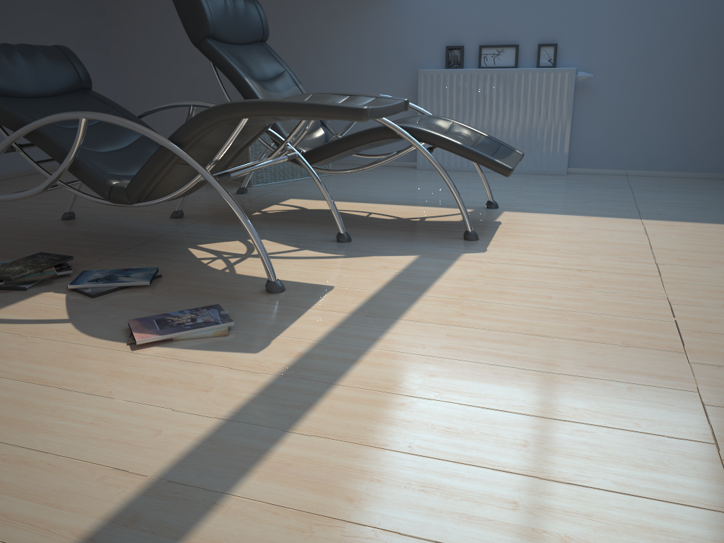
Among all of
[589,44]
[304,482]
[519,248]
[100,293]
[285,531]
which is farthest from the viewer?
[589,44]

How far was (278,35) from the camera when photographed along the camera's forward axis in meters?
5.43

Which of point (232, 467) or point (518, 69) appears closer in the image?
point (232, 467)

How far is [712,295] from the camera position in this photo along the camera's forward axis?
233 cm

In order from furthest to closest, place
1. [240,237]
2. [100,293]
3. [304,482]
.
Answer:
1. [240,237]
2. [100,293]
3. [304,482]

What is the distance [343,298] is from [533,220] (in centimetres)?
157

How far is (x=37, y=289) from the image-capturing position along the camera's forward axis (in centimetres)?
249

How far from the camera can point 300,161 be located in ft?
10.0

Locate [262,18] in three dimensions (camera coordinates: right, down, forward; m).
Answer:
(-0.61, -1.55, 3.85)

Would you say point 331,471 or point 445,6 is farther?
point 445,6

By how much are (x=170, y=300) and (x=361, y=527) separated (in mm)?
1426

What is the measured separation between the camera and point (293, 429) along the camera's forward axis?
1503mm

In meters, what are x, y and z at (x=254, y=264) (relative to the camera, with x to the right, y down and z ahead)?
(-0.47, -0.03, 2.77)

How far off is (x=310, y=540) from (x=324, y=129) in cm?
304

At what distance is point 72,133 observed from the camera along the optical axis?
9.27 feet

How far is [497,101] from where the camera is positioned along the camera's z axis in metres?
4.88

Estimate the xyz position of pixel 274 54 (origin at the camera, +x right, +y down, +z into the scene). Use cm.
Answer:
(-54, -134, 388)

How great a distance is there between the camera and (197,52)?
5724mm

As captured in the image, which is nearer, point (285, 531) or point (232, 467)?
point (285, 531)

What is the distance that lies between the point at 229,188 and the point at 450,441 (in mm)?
3444

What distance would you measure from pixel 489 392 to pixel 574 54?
3.84 metres

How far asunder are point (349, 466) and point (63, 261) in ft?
6.12

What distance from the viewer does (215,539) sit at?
116 cm
